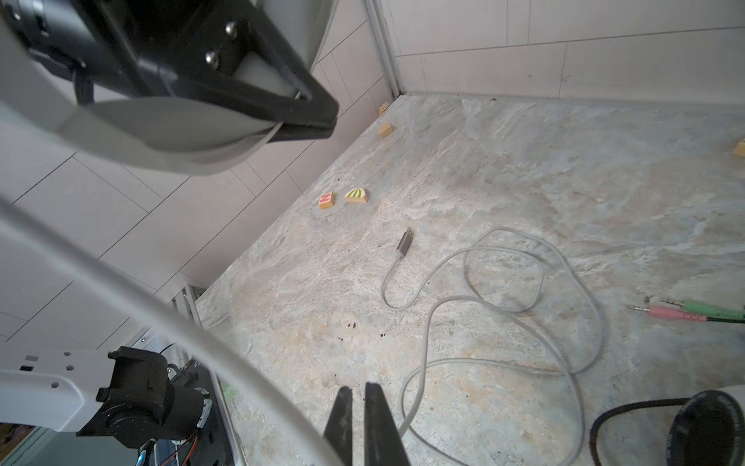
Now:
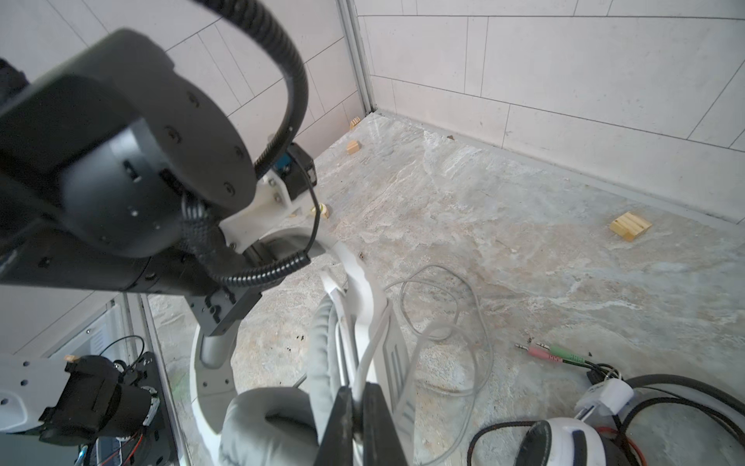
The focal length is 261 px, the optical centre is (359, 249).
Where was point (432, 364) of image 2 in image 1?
[516, 340]
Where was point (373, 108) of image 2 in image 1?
[401, 92]
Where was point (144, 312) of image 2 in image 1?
[192, 317]
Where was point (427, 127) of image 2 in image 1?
[465, 96]
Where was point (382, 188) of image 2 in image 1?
[422, 163]
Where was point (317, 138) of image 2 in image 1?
[347, 130]
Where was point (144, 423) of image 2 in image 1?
[198, 425]
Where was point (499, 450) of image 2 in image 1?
[633, 440]
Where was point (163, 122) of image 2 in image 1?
moved
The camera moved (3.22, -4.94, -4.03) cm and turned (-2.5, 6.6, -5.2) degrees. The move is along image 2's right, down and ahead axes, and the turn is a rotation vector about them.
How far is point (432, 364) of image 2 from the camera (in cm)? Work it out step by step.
Same point in image 1: (516, 340)
Lens distortion: small, but non-square pixels can throw off triangulation
Depth by eye: about 34.7 cm
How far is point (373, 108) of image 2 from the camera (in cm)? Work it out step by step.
Same point in image 1: (401, 92)
Lens distortion: small, but non-square pixels can throw off triangulation
Depth by eye: about 77.3 cm
